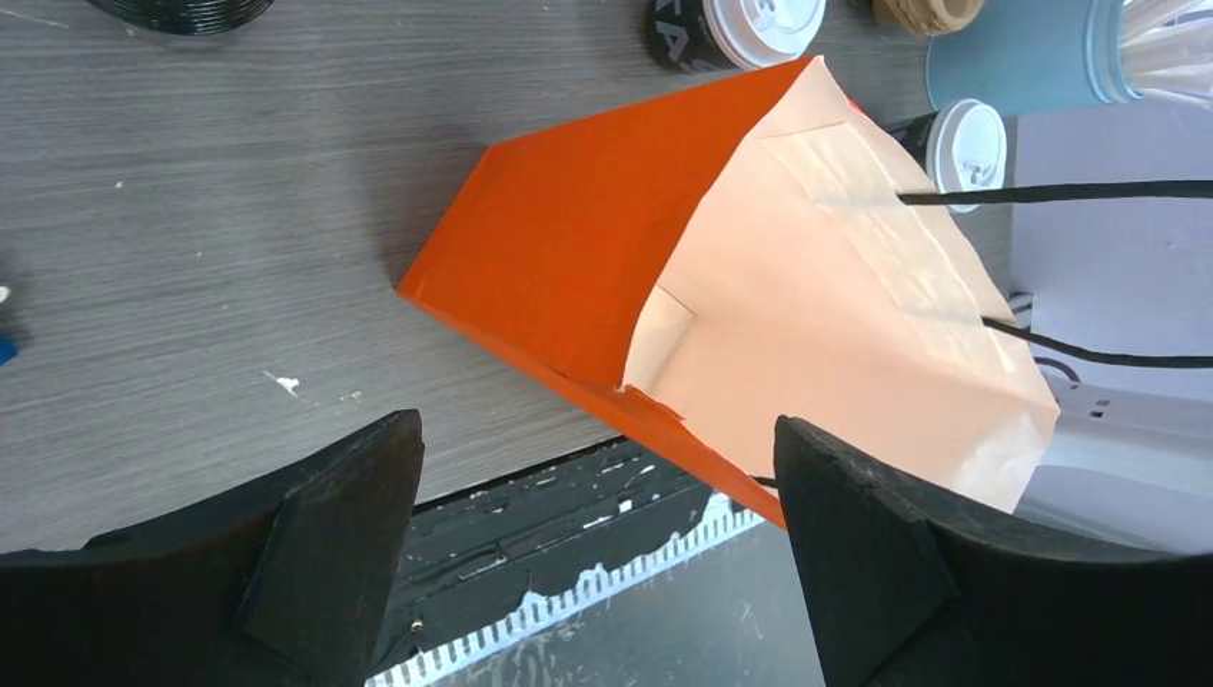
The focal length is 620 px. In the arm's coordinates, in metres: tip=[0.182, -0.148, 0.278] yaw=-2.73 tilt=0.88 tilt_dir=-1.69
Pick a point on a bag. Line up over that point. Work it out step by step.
Bag: pixel (604, 218)
Spot straight below the gripper: (372, 322)
Gap right in the picture ≈ 0.040 m
Gap up in the picture ≈ 0.052 m
Picture right, in the arm's axes = (cos(yaw), sin(yaw)) = (cos(-2.73), sin(-2.73)) = (-0.916, -0.400)
Picture up, in the arm's axes = (-sin(yaw), cos(yaw)) = (0.400, -0.916)
Move = gap right × picture right + gap up × picture up = 0.040 × (-0.916, -0.400) + 0.052 × (0.400, -0.916) = (-0.016, -0.064) m
New position = tip + move = (0.182, -0.148) + (-0.016, -0.064) = (0.166, -0.212) m
Distance to move = √((-0.016)² + (-0.064)²) = 0.066 m
Lined up to begin with (within 0.02 m)? 0.066 ≥ 0.02, so no
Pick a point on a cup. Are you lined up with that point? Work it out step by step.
Cup: pixel (710, 35)
Spot straight below the gripper: (372, 322)
Gap right in the picture ≈ 0.185 m
Gap up in the picture ≈ 0.172 m
Picture right, in the arm's axes = (cos(yaw), sin(yaw)) = (cos(-2.73), sin(-2.73)) = (-0.916, -0.400)
Picture up, in the arm's axes = (-sin(yaw), cos(yaw)) = (0.400, -0.916)
Move = gap right × picture right + gap up × picture up = 0.185 × (-0.916, -0.400) + 0.172 × (0.400, -0.916) = (-0.101, -0.232) m
New position = tip + move = (0.182, -0.148) + (-0.101, -0.232) = (0.081, -0.380) m
Distance to move = √((-0.101)² + (-0.232)²) = 0.253 m
Lined up (within 0.02 m)? 0.253 ≥ 0.02, so no
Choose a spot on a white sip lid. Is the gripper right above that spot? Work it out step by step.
White sip lid: pixel (764, 29)
Spot straight below the gripper: (372, 322)
Gap right in the picture ≈ 0.203 m
Gap up in the picture ≈ 0.171 m
Picture right, in the arm's axes = (cos(yaw), sin(yaw)) = (cos(-2.73), sin(-2.73)) = (-0.916, -0.400)
Picture up, in the arm's axes = (-sin(yaw), cos(yaw)) = (0.400, -0.916)
Move = gap right × picture right + gap up × picture up = 0.203 × (-0.916, -0.400) + 0.171 × (0.400, -0.916) = (-0.118, -0.238) m
New position = tip + move = (0.182, -0.148) + (-0.118, -0.238) = (0.064, -0.386) m
Distance to move = √((-0.118)² + (-0.238)²) = 0.266 m
Lined up (within 0.02 m)? 0.266 ≥ 0.02, so no
